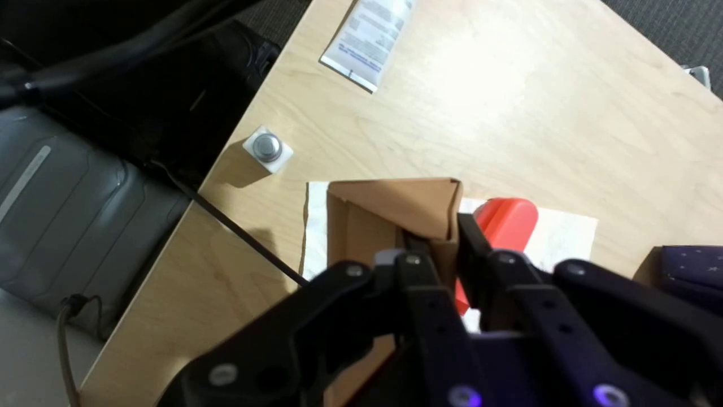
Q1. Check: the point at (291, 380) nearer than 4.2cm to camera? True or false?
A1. False

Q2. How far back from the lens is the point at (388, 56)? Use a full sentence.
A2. The distance from the camera to the point at (388, 56) is 36.2cm.

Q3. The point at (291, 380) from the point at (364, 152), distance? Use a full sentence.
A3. The point at (291, 380) and the point at (364, 152) sit about 29.3cm from each other.

